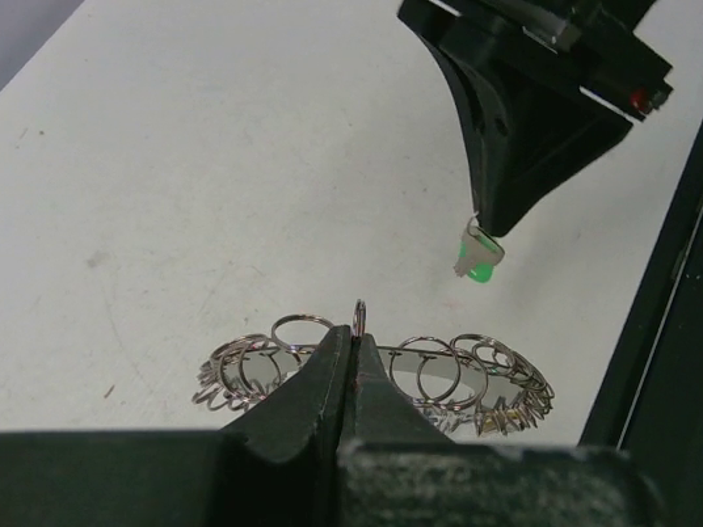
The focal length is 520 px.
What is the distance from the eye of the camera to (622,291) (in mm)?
395

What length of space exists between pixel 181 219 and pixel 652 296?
16.24 inches

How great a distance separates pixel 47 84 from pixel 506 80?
593 millimetres

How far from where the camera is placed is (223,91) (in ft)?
1.813

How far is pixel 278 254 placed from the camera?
0.458 meters

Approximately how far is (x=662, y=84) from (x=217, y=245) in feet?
1.223

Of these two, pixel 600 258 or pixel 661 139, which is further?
pixel 661 139

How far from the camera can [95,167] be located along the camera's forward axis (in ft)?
1.760

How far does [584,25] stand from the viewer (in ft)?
0.516

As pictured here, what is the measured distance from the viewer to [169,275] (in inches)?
18.42

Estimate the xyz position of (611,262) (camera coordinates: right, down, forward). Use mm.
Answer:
(209, 0, 406)

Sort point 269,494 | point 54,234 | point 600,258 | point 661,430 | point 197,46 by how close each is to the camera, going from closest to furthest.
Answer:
point 269,494 < point 661,430 < point 600,258 < point 54,234 < point 197,46

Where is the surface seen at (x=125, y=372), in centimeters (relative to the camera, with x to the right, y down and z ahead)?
(-19.0, 9.2, 43.5)

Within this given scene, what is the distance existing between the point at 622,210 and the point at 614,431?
0.599 feet

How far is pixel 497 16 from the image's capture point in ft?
0.542

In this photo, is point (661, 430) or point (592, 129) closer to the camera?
point (592, 129)

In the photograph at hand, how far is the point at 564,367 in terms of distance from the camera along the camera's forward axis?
378 millimetres

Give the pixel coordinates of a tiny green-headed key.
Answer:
(476, 254)
